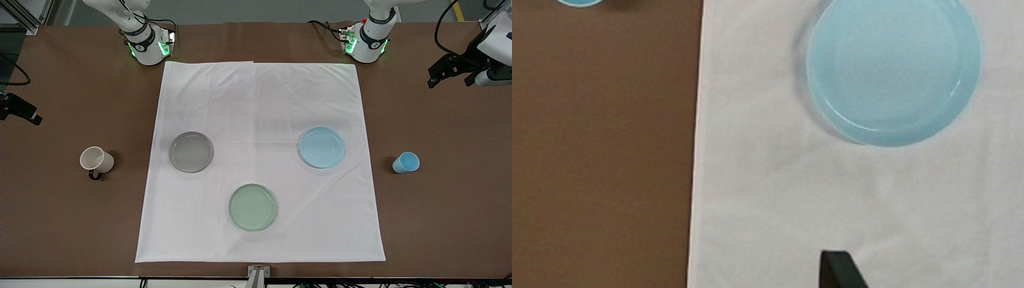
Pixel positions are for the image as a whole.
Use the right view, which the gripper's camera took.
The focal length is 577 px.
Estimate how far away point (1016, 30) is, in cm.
61.3
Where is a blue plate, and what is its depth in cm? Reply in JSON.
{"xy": [892, 61], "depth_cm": 61.4}
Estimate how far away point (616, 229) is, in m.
0.652
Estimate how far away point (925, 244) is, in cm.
65.1
